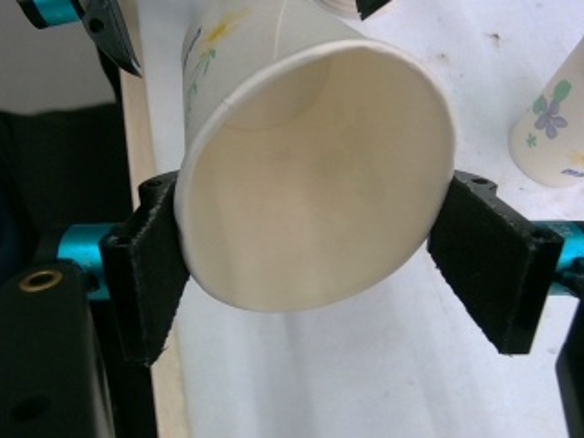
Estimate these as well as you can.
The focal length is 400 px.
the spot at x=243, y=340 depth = 20.3 centimetres
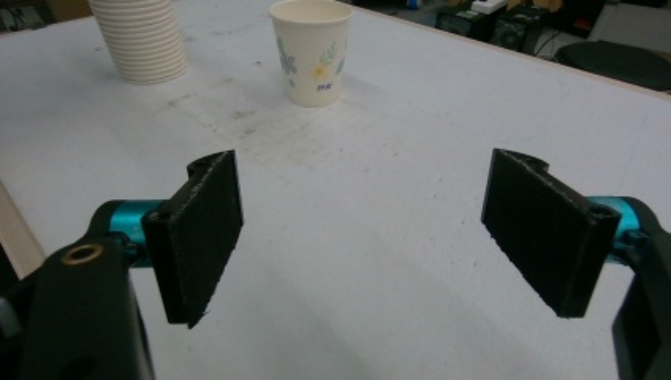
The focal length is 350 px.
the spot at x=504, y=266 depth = 20.3 centimetres
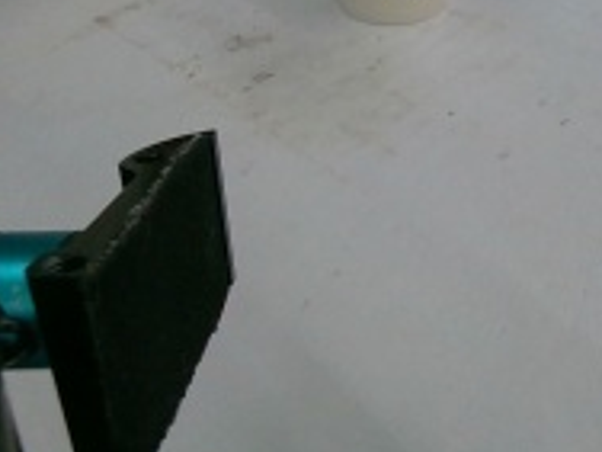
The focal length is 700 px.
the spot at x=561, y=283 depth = 20.5 centimetres
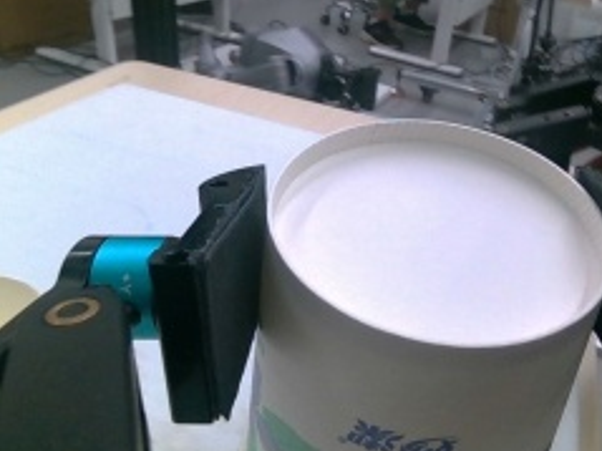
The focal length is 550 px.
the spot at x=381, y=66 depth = 260.7 centimetres
